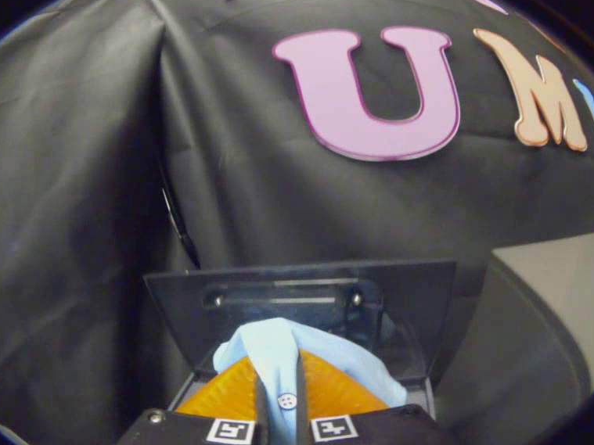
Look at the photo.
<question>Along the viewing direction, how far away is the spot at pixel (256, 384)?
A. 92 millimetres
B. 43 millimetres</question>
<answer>A. 92 millimetres</answer>
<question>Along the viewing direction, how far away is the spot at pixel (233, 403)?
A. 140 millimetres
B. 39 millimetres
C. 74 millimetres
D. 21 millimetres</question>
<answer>C. 74 millimetres</answer>
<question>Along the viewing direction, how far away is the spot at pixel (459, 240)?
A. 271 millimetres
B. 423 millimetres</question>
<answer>B. 423 millimetres</answer>
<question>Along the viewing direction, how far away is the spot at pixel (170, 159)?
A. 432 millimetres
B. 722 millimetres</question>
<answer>A. 432 millimetres</answer>
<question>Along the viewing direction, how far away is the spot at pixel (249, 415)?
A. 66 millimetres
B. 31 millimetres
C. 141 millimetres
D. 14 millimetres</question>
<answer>A. 66 millimetres</answer>
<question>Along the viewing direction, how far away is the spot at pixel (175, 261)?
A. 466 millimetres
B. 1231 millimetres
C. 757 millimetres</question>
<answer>A. 466 millimetres</answer>
